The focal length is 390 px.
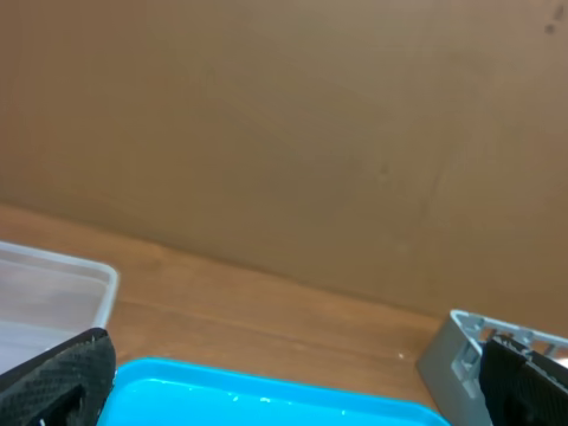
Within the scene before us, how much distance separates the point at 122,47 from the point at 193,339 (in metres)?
0.413

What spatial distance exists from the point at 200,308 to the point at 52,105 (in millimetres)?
370

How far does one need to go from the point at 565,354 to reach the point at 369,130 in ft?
1.653

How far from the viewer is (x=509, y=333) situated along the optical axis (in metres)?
0.588

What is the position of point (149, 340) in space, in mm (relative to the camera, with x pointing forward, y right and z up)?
(455, -157, -149)

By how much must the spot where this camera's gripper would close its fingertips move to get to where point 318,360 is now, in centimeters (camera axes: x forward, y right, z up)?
(43.0, 4.5, -16.8)

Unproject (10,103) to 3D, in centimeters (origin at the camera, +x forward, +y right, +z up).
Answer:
(57.5, -40.1, 16.0)

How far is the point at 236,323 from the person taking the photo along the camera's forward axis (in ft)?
1.761

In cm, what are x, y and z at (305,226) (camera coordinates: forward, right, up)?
(66.7, 3.8, -2.4)

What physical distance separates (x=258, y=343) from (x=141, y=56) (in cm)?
43.6

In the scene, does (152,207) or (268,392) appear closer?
(268,392)

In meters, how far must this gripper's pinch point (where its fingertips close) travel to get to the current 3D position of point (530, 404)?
0.051

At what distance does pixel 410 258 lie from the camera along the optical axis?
27.66 inches

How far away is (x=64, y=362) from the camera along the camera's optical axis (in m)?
0.078

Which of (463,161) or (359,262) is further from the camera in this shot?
(359,262)

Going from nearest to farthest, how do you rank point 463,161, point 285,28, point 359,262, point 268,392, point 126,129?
point 268,392 < point 285,28 < point 126,129 < point 463,161 < point 359,262

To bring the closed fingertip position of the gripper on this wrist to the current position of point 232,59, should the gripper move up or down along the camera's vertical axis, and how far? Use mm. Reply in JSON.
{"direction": "up", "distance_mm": 257}

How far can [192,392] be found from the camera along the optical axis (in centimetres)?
40.3

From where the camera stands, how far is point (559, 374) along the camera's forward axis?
0.069 meters

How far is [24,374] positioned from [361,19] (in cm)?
58.9

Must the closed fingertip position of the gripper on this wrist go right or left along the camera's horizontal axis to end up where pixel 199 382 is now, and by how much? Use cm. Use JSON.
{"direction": "left", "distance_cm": 9.3}

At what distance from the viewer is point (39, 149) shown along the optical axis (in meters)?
0.601

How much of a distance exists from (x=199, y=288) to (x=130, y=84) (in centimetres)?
31.7

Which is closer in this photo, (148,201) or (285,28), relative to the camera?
(285,28)

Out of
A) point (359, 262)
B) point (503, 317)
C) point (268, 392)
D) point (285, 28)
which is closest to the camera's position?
point (268, 392)

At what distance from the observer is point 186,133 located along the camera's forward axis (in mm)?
598

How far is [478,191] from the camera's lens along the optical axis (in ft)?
2.160
